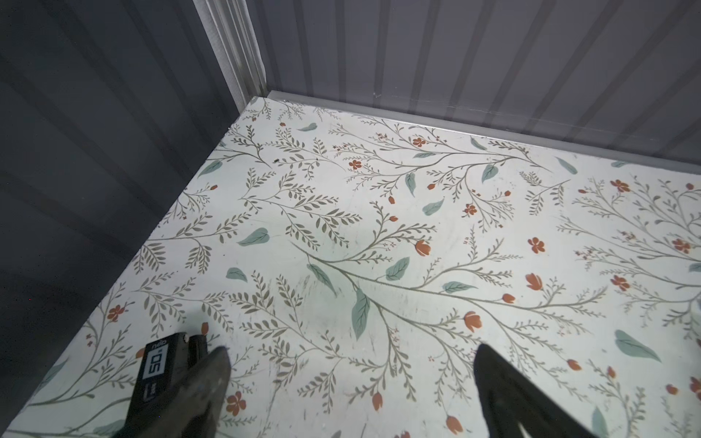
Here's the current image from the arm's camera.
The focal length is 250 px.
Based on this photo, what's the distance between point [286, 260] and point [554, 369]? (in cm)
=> 24.6 cm
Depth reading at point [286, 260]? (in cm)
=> Somewhere near 24.7 cm.
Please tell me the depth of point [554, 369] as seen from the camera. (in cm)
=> Maybe 19.8 cm.
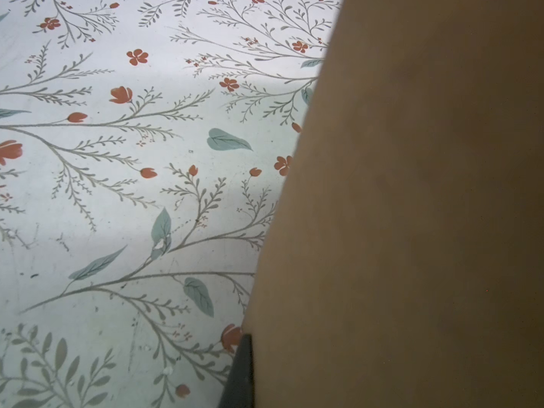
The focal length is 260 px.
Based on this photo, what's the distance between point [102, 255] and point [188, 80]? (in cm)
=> 13.6 cm
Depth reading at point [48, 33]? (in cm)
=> Somewhere near 18.6 cm.
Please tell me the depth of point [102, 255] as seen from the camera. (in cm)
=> Maybe 13.4 cm.
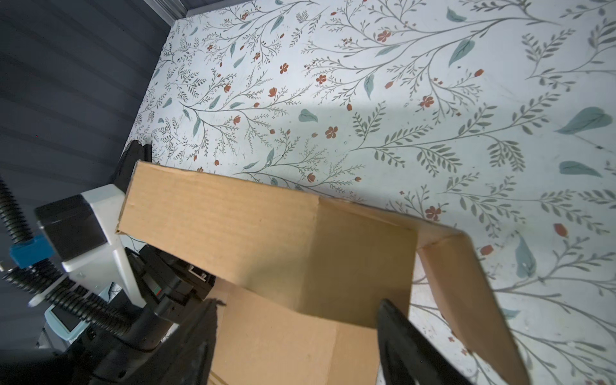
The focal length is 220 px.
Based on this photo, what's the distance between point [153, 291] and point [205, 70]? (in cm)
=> 40.1 cm
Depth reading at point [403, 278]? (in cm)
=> Somewhere near 9.6 cm.
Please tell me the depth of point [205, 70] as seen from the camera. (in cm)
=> Maybe 43.6 cm.
